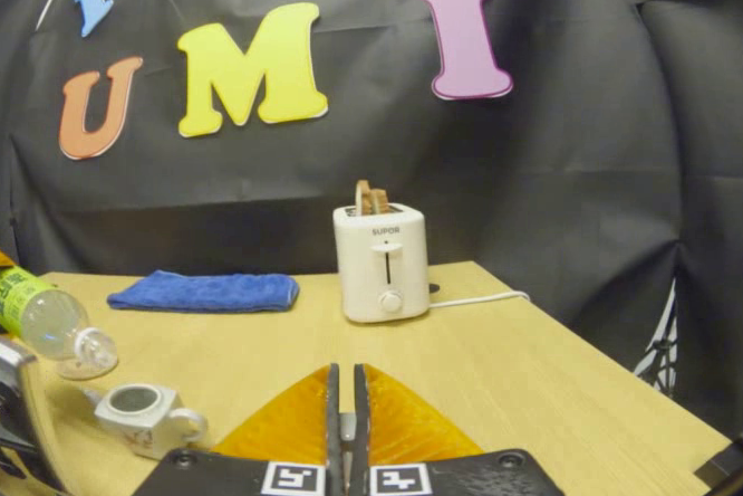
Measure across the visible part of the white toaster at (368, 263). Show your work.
Actual size ~ 12.0 cm
Edges: (338, 266), (426, 259)
Size in the image = sqrt((426 - 338)**2 + (266 - 259)**2) = 88 px
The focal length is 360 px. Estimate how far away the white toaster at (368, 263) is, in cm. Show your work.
Depth = focal length * actual size / size in the image = 360 * 12.0 / 88 = 49.1 cm
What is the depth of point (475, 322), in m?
0.44
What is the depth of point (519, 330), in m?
0.39
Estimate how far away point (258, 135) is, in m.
0.72
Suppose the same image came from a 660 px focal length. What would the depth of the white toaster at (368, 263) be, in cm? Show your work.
Depth = focal length * actual size / size in the image = 660 * 12.0 / 88 = 90.0 cm
